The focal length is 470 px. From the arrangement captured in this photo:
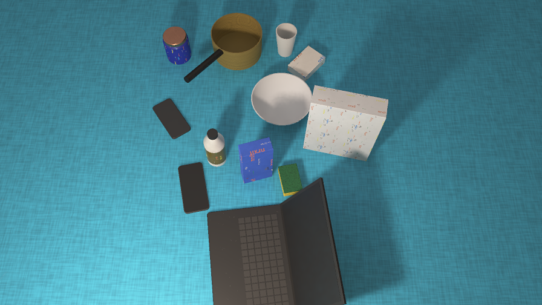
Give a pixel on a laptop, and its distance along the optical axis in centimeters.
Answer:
[276, 253], 132.7 centimeters

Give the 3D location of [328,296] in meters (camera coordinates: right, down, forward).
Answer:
(0.139, 0.350, 1.157)

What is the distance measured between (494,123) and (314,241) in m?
0.757

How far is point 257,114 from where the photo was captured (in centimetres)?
147.1

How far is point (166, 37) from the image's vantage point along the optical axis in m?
1.533

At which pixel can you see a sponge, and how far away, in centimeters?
(290,179), 140.7 centimeters

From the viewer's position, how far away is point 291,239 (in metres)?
1.318

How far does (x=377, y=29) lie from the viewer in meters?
1.699

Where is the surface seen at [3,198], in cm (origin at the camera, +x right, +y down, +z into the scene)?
(-78.8, 13.5, 139.8)

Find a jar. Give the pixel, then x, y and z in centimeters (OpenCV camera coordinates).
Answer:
[176,45], at (-30.3, -34.4, 152.8)

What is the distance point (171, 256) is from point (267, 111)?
21.45 inches

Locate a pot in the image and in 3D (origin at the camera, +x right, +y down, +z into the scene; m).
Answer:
(233,40), at (-0.132, -0.393, 1.663)

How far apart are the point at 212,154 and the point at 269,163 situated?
16.9cm

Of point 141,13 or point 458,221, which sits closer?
point 458,221

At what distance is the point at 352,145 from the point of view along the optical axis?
4.590 feet

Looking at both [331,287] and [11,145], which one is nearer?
[331,287]

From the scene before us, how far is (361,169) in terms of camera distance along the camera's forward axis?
1.457 meters

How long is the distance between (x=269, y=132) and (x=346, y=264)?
47.2 cm

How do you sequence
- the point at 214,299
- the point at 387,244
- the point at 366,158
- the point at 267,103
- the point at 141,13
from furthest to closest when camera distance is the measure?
the point at 141,13, the point at 267,103, the point at 366,158, the point at 387,244, the point at 214,299

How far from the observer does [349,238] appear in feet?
4.468

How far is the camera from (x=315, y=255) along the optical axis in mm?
1219
